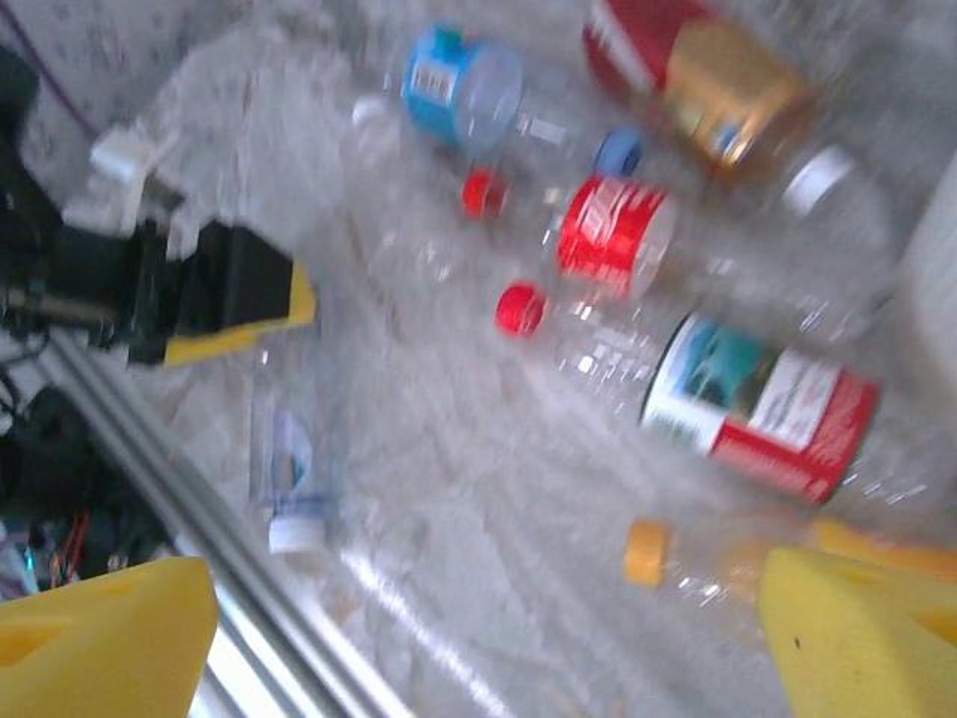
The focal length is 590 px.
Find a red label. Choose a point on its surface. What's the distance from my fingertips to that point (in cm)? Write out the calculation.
Where the fingertips would meet: at (487, 580), depth ≈ 9.3 cm
Red label: at (613, 210), depth ≈ 31.2 cm
Forward = object depth − fingertip depth = 31.2 − 9.3 = 21.9 cm
Right of the fingertips ≈ 7.0 cm
Down from the fingertips ≈ -11.5 cm
Distance = √(forward² + right² + down²) = √(21.9² + 7.0² + (-11.5)²) = 25.7 cm
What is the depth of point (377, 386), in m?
0.40
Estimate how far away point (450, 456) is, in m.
0.37
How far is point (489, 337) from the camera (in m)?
0.38
